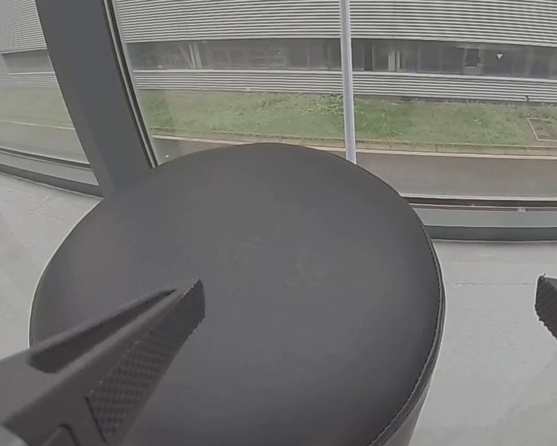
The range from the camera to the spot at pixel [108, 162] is 87.5 cm.
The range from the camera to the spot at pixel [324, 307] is 22.1 cm.
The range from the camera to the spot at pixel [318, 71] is 68.7 cm.
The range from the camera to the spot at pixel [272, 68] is 71.8 cm.
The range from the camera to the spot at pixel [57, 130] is 112.6 cm.
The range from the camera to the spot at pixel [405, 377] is 18.7 cm.
